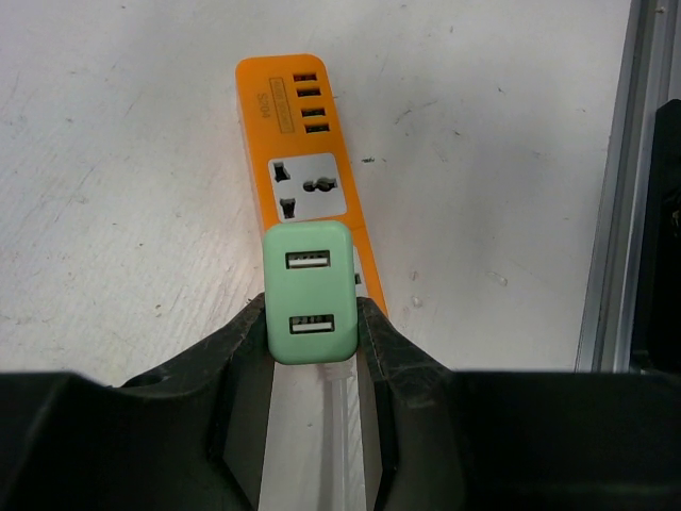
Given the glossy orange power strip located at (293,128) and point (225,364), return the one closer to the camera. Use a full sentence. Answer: Between point (225,364) and the glossy orange power strip located at (293,128), the nearer to the camera turns out to be point (225,364).
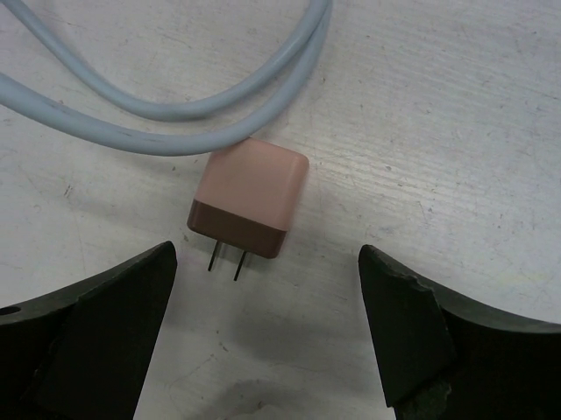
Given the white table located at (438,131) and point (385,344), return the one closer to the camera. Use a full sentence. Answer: Between point (385,344) and the white table located at (438,131), the nearer to the camera turns out to be point (385,344).
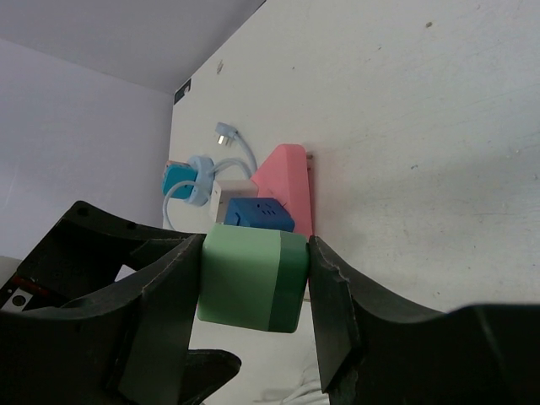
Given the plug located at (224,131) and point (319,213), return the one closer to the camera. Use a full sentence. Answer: Between point (319,213) and the plug located at (224,131), the nearer to the camera turns out to be point (319,213).
